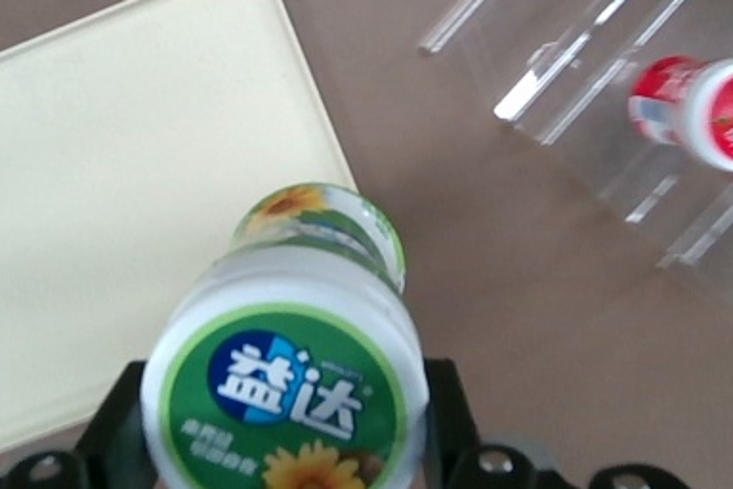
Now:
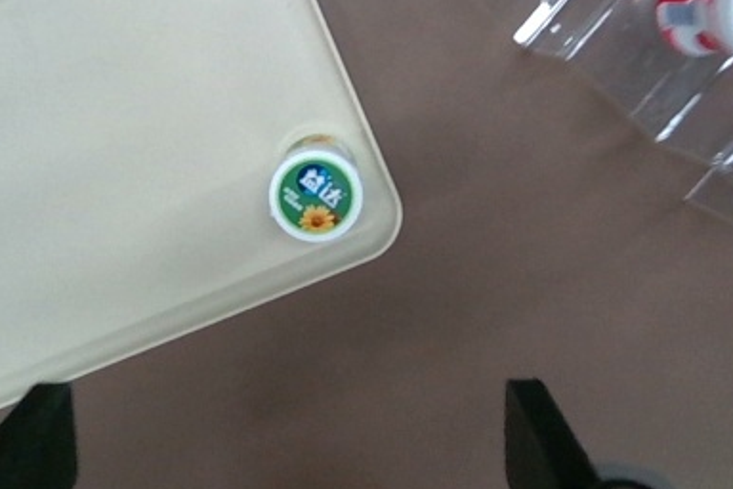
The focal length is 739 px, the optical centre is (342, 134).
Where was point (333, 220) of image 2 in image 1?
hidden
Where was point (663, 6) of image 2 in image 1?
[635, 99]
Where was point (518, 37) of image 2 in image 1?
[499, 112]
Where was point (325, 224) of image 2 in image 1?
hidden
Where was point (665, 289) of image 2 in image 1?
[637, 353]
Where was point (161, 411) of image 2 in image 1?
hidden
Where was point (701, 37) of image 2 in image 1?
[667, 133]
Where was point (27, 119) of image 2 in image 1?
[32, 177]
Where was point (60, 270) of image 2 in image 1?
[59, 321]
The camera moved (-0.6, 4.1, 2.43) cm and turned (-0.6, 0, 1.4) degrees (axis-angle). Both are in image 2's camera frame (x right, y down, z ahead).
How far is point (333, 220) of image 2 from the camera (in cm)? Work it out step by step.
In image 1: hidden, so can't triangulate
Depth ~ 42.7 cm
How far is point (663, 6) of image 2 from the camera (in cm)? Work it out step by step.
In image 1: (635, 99)
Lens distortion: small
Corrected for the turn = (635, 99) rotated by (0.6, 0, -1.4) degrees = (634, 84)
Parallax in y = 84 - 6 = 78 px
Pixels from centre = 84 - 134 = -50 px
Depth = (focal length * move down - pixels from centre * move ahead) / parallax = (739 * 4.1 - (-50) * 2.43) / 78 = (3029.9 - (-121.5)) / 78 = 3151.4 / 78 = 40.4 cm
